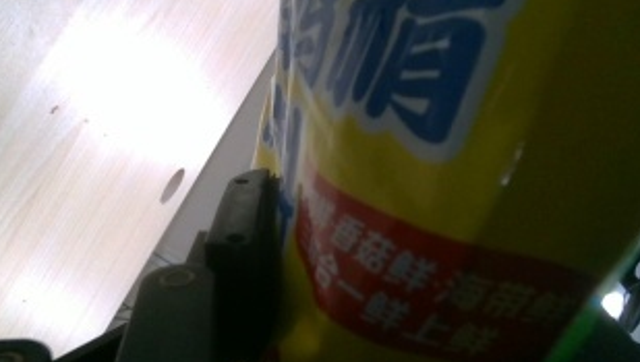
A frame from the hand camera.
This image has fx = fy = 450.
1. Is the point at (3, 269) farther from the camera than the point at (411, 243), or is it the other way around?
the point at (3, 269)
2. Compute the depth of the point at (125, 249) in camera coordinates.
50.5 cm
3. How much distance separates the camera from the bag at pixel (498, 135)?
4.5 cm
